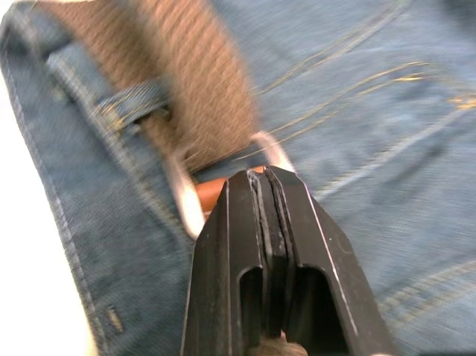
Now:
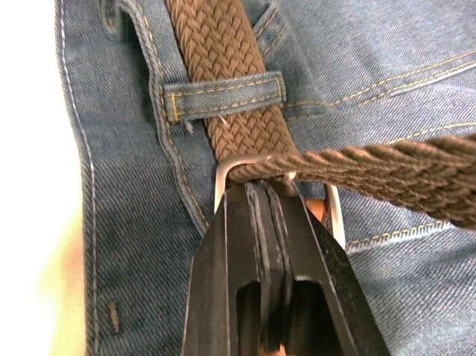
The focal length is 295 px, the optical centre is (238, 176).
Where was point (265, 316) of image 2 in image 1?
on the gripper
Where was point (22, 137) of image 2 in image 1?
out of view
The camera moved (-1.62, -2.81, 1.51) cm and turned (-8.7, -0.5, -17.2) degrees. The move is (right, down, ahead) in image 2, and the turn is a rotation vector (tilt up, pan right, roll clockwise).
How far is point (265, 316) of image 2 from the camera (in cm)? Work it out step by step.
Match in image 1: it moves with the camera, so can't triangulate
Depth ≈ 6.3 cm
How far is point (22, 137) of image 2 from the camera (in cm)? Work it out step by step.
Match in image 1: out of view, so can't triangulate
Depth ≈ 9.8 cm
